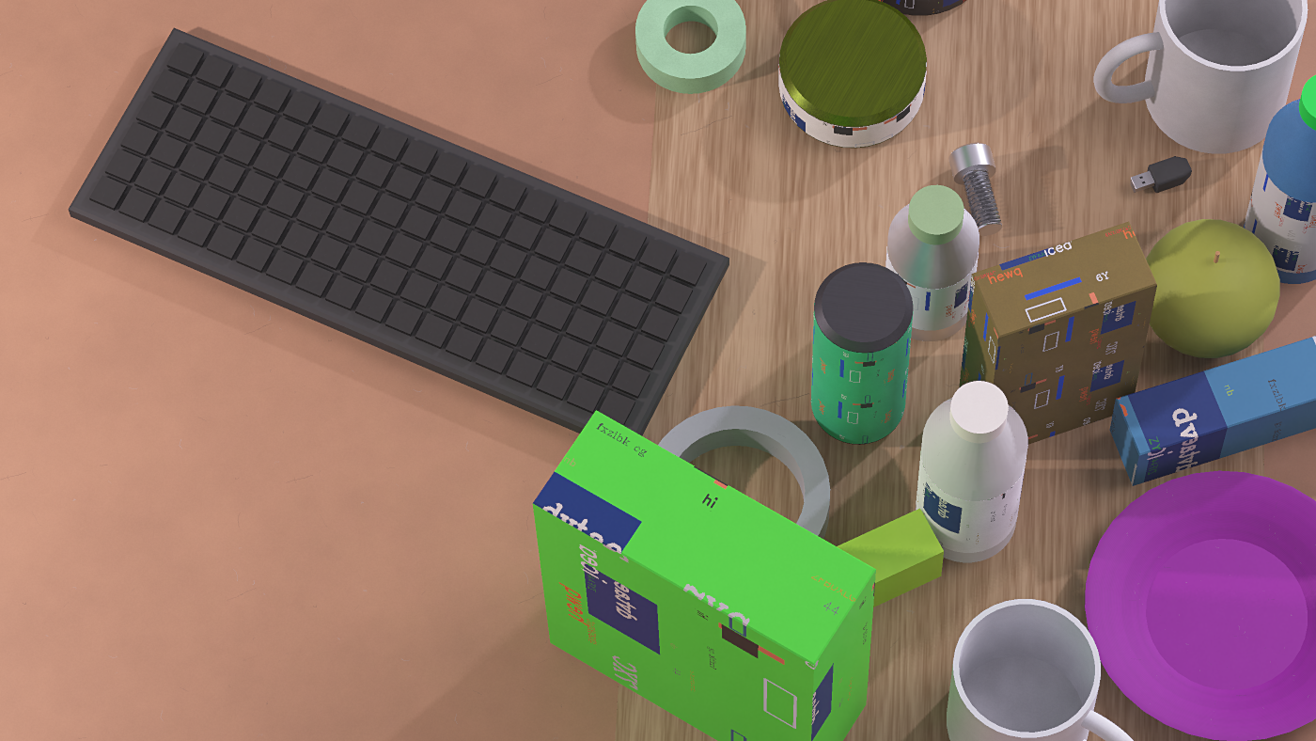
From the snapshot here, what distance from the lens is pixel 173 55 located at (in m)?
2.447

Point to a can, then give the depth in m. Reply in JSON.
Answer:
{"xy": [852, 72], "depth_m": 2.413}

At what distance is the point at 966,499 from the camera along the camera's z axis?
2.243 m

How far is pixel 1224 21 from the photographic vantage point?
2.444 metres

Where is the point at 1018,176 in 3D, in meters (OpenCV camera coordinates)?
(0.208, -0.112, 2.423)

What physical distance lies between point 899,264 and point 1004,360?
109 mm

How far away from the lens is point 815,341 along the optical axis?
227.1cm

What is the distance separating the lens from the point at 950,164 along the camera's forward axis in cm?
241.1

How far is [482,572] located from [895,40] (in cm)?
39.2

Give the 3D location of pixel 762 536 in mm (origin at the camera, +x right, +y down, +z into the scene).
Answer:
(53, 83, 2115)

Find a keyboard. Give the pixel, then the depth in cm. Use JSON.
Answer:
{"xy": [399, 238], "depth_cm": 239.6}

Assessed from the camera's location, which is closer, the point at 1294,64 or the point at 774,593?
the point at 774,593

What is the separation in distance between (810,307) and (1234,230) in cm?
24.4

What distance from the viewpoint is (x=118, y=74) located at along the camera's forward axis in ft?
8.077

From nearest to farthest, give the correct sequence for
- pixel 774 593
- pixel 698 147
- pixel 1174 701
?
pixel 774 593, pixel 1174 701, pixel 698 147

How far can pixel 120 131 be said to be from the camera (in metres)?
2.431

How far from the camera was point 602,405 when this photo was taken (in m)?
2.351

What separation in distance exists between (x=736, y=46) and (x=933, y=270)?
0.218m

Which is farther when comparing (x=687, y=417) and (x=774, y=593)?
(x=687, y=417)
